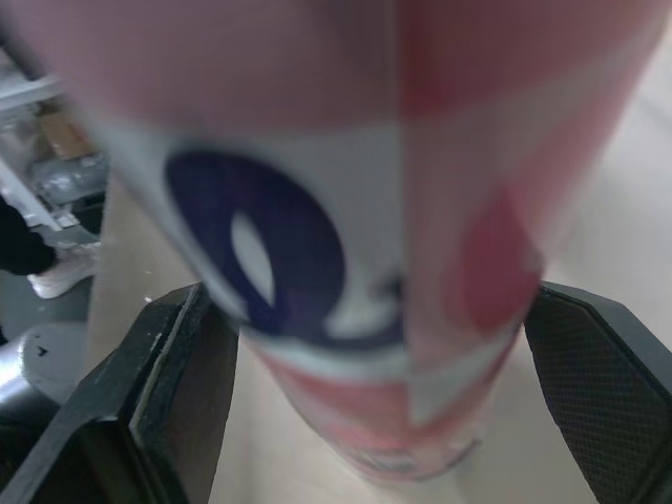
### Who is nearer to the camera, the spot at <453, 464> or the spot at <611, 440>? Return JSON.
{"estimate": "spot at <611, 440>"}

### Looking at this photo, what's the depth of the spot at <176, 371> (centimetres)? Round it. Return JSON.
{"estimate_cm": 6}

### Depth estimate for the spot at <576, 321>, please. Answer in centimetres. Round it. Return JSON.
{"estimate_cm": 7}

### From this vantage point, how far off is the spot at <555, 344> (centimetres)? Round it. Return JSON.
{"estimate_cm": 8}

